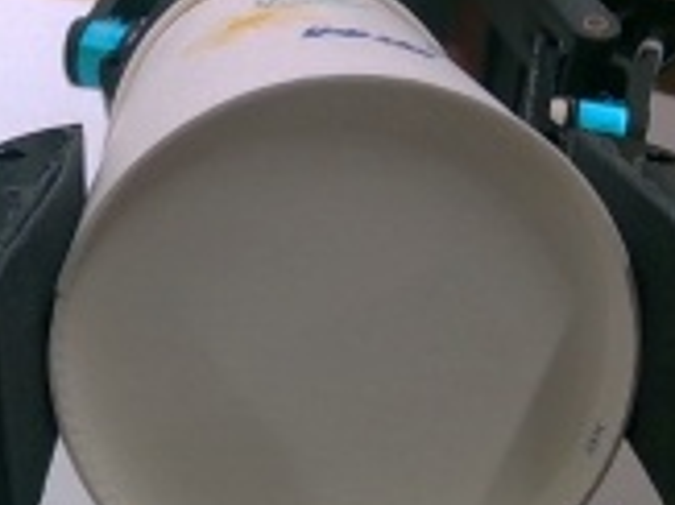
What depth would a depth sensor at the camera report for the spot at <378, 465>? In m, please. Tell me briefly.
The distance between the lens and the spot at <378, 465> is 0.087 m.
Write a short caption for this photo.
Base of a cup between dark gripper fingers
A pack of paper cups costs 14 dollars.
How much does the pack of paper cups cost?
The pack of paper cups costs 14 dollars.
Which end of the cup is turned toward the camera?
The closed bottom end of the cup is facing the camera.
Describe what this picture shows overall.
A pale paper-style cup fills most of the view, with its round, recessed base facing the camera. Dark gripper parts sit on either side of it, with bright blue pieces near the top. Part of the cup's side shows some yellow and blue printing.
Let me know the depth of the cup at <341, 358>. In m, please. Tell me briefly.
Seen from the camera, the cup at <341, 358> lies at a depth of 0.084 m.
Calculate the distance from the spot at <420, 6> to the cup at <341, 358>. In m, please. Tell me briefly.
The straight-line distance between the spot at <420, 6> and the cup at <341, 358> is 0.153 m.
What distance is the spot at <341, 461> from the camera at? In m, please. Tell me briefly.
The spot at <341, 461> is at a depth of 0.086 m.
